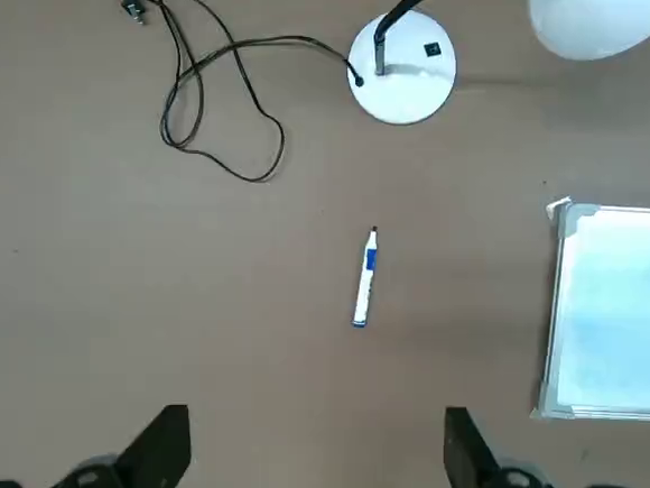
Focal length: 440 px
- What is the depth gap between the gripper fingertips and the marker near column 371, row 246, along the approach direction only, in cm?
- Roughly 43.8 centimetres.
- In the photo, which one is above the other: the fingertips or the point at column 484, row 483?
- The fingertips.
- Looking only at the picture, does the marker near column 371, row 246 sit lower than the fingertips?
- No.
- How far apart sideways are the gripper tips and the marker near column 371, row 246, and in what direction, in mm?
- Right by 40 millimetres.
